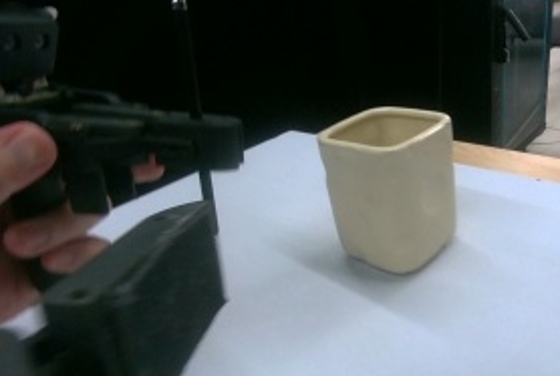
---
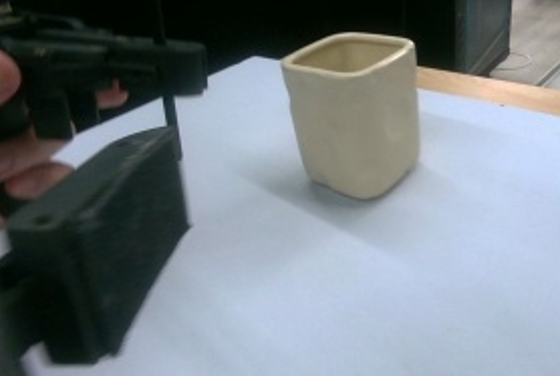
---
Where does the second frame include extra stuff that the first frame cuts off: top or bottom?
bottom

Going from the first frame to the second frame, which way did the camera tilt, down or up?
down

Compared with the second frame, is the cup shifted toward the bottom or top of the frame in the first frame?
bottom

